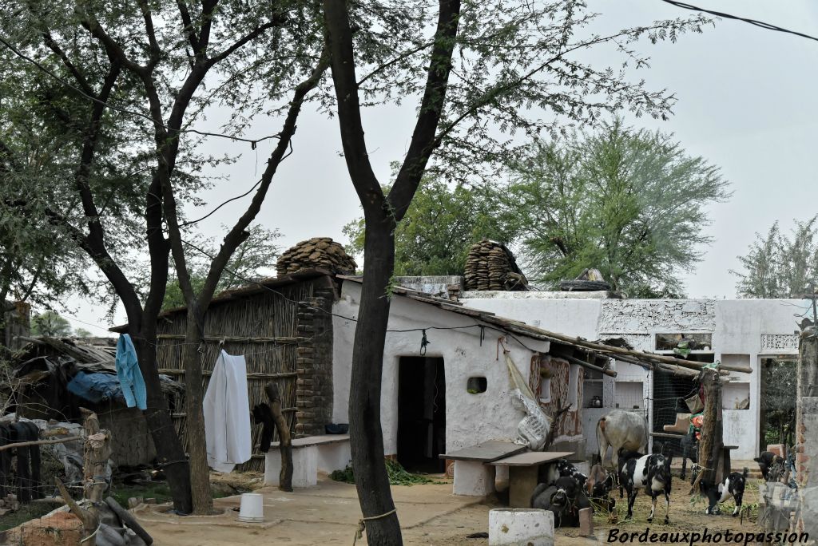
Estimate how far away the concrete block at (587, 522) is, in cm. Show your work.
Endpoints: (585, 508), (586, 536)
Physical size ~ 33.1 cm
Size in the image = sqrt((586 - 585)**2 + (536 - 508)**2) = 28 px
Focal length ~ 910 px
Depth = focal length * physical size / size in the image = 910 * 33.1 / 28 = 1075.8 cm
